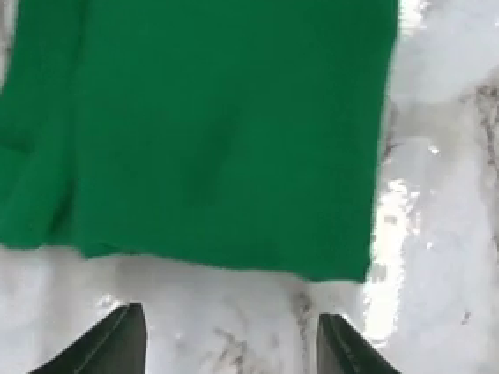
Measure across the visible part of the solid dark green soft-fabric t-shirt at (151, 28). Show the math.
True span ~ 11.7 cm
Edge pixels: (17, 17), (390, 48)
Apparent span = sqrt((390 - 17)**2 + (48 - 17)**2) = 374 px
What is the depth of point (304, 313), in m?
0.241
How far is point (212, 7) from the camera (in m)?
0.189
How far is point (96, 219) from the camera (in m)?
0.198
